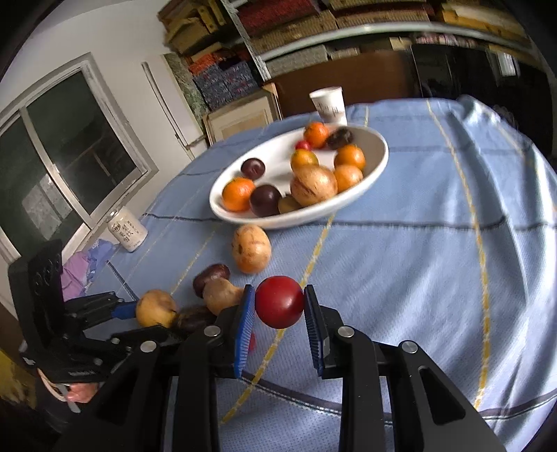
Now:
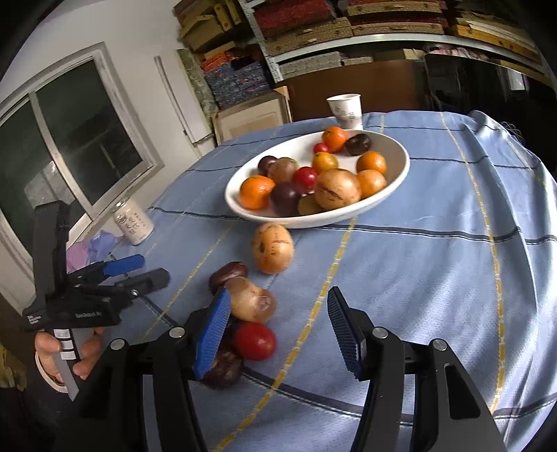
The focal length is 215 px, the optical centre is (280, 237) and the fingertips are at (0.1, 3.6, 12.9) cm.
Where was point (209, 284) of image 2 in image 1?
[193, 286]
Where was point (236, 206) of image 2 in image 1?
[219, 209]
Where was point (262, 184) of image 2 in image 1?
[243, 187]
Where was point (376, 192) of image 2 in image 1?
[352, 186]
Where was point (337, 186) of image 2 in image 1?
[313, 183]
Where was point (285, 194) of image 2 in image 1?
[265, 194]
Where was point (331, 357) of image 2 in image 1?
[307, 353]
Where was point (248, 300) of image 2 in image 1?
[225, 300]
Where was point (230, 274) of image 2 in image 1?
[212, 276]
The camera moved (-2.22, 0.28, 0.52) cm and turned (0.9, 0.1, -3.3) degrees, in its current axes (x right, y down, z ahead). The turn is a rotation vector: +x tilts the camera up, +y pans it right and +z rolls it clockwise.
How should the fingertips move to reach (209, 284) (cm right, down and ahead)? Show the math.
In image 1: (193, 286)
Lens distortion: too large to triangulate
Estimated depth: about 18.3 cm
Right of the camera: about -6.4 cm
Down from the camera: about 4.2 cm
Offset = (right, down, depth) - fingertips = (-6.4, 4.2, 18.3) - (0.1, 3.6, 12.9) = (-6.5, 0.6, 5.4) cm
Between the fingers? no
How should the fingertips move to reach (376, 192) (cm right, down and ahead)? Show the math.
In image 1: (352, 186)
Lens distortion: too large to triangulate
Estimated depth: about 19.6 cm
Right of the camera: about 9.6 cm
Down from the camera: about -4.5 cm
Offset = (right, down, depth) - fingertips = (9.6, -4.5, 19.6) - (0.1, 3.6, 12.9) = (9.5, -8.1, 6.7) cm
Between the fingers? no
